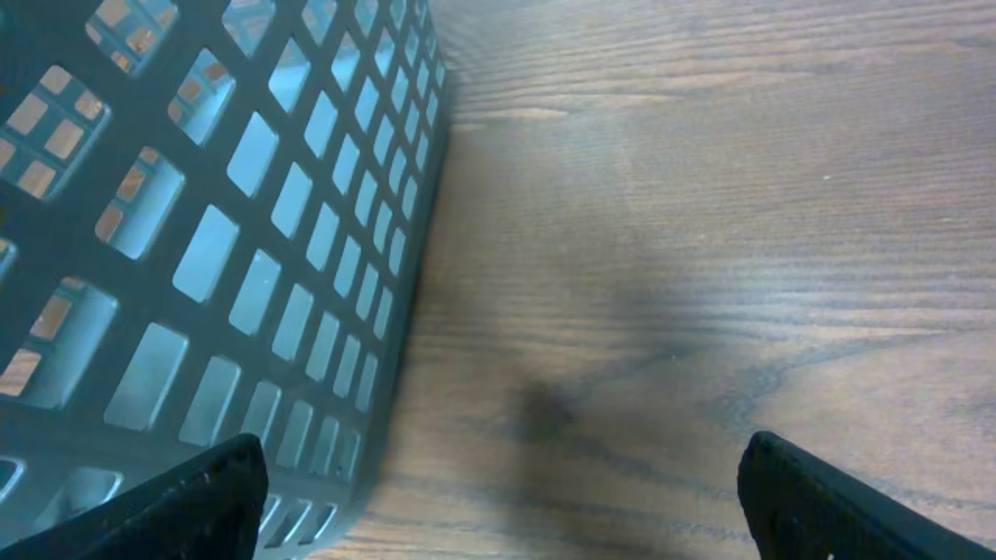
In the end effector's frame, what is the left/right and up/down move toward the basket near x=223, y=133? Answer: left 7.4 centimetres / up 4.9 centimetres
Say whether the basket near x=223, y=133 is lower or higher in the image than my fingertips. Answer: higher
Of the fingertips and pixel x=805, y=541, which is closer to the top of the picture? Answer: the fingertips
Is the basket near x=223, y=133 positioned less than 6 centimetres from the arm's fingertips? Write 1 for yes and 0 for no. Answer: 0
